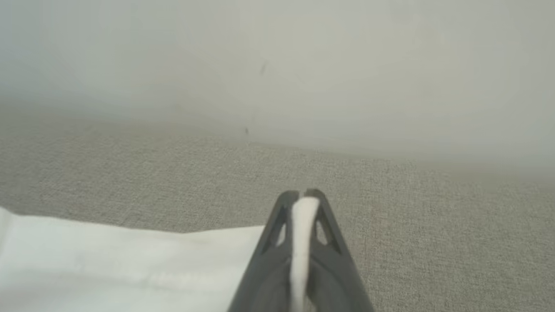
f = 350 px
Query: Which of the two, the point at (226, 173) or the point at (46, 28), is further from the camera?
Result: The point at (46, 28)
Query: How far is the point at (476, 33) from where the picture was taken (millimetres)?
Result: Approx. 342 mm
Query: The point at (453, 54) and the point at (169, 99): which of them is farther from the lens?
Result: The point at (169, 99)
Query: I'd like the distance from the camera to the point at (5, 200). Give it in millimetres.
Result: Approx. 241 mm
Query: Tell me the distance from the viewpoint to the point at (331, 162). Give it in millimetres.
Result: Approx. 270 mm
